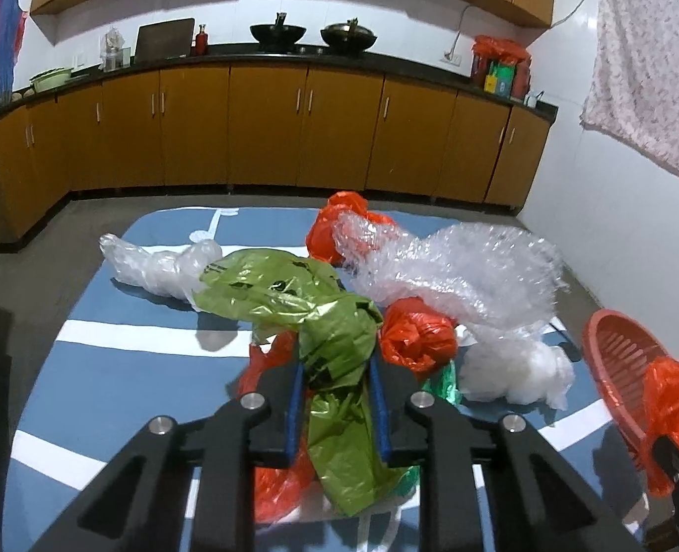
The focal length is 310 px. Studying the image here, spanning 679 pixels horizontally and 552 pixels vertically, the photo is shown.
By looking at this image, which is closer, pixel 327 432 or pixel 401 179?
pixel 327 432

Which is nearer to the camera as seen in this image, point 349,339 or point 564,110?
point 349,339

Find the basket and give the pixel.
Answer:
[617, 347]

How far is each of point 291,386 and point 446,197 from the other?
186.5 cm

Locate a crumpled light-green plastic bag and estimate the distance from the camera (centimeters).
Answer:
[300,301], 11.9 centimeters

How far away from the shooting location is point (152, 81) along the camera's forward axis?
3.542 ft

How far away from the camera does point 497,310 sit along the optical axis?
17.4 centimetres

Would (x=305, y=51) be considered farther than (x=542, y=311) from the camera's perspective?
Yes

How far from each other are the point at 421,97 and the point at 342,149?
51.2 centimetres

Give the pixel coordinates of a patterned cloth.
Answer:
(662, 68)

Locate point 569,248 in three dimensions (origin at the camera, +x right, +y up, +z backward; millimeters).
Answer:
(1371, 155, -1437)

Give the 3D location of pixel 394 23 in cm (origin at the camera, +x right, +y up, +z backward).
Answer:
(36.5, 165.4, -146.5)

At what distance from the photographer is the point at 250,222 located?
0.393 metres

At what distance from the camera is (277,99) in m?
1.277

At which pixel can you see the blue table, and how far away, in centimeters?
[141, 382], 19.0 centimeters

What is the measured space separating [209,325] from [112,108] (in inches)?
65.73

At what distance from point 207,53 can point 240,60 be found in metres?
0.628

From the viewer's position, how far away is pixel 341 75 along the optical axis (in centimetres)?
123.9

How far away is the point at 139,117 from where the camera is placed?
1.176 m

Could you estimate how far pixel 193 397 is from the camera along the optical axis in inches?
7.54

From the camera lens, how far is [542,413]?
204mm
